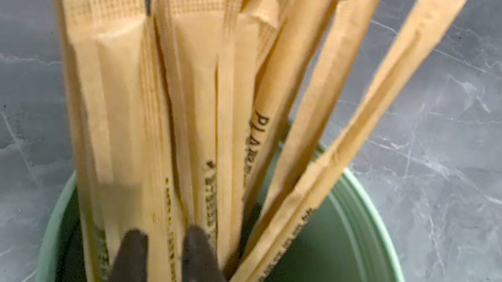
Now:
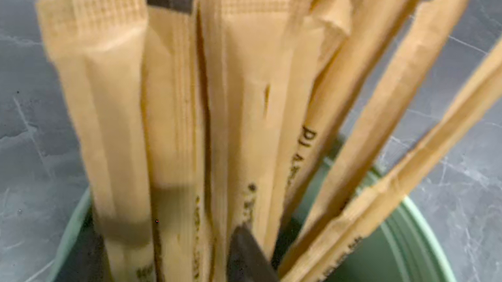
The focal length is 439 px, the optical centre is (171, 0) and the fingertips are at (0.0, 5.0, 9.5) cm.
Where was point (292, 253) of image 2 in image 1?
[256, 230]
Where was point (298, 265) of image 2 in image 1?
[262, 240]
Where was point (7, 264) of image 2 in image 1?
out of view
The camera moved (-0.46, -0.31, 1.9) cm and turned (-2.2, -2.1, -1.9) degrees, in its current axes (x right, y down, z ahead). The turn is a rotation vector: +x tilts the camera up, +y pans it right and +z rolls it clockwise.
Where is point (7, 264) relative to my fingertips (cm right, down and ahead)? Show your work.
Match in image 1: out of view, so can't triangulate
Estimated depth ~ 22.9 cm
Right of the camera ~ -8.5 cm
Down from the camera ~ 12.9 cm
Offset = (right, down, depth) - fingertips = (-8.5, 12.9, 22.9) - (0.0, 5.0, 9.5) = (-8.5, 7.9, 13.4) cm
Between the fingers? no
